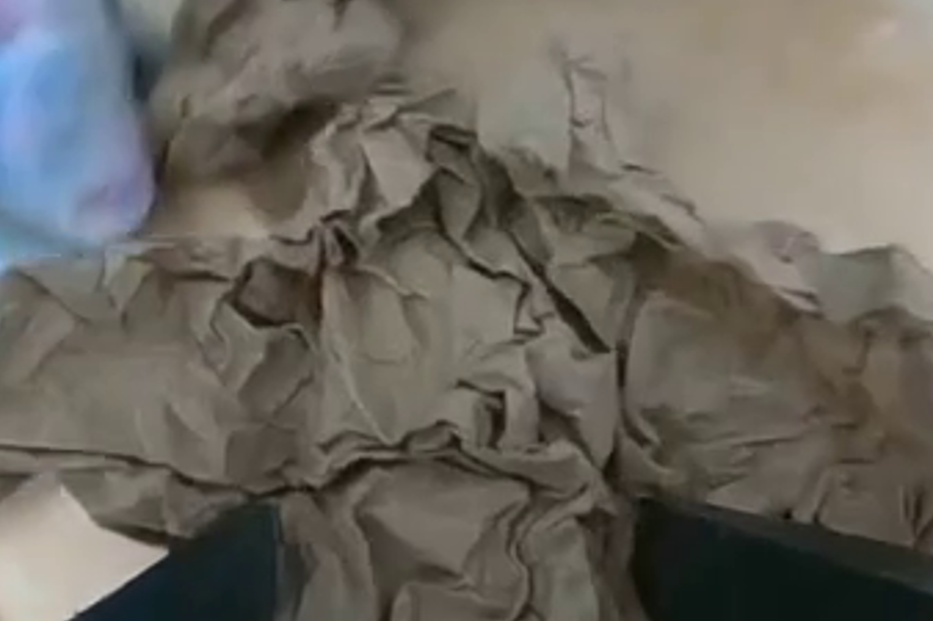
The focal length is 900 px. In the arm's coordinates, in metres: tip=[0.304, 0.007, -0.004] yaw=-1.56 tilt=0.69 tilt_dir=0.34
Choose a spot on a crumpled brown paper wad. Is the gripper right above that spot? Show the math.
Crumpled brown paper wad: pixel (437, 418)
Going straight down, the gripper lands at: (461, 532)
Gap right in the image ≈ -0.002 m
Gap up in the image ≈ 0.013 m
Image right, in the arm's axes = (cos(yaw), sin(yaw)) = (cos(-1.56), sin(-1.56)) = (0.011, -1.000)
Image up, in the arm's axes = (-sin(yaw), cos(yaw)) = (1.000, 0.011)
Move = gap right × image right + gap up × image up = -0.002 × (0.011, -1.000) + 0.013 × (1.000, 0.011) = (0.013, 0.002) m
Target = tip + move = (0.304, 0.007) + (0.013, 0.002) = (0.317, 0.009) m
Distance to move = √(0.013² + 0.002²) = 0.013 m
Lined up (within 0.02 m)? 0.013 < 0.02, so yes
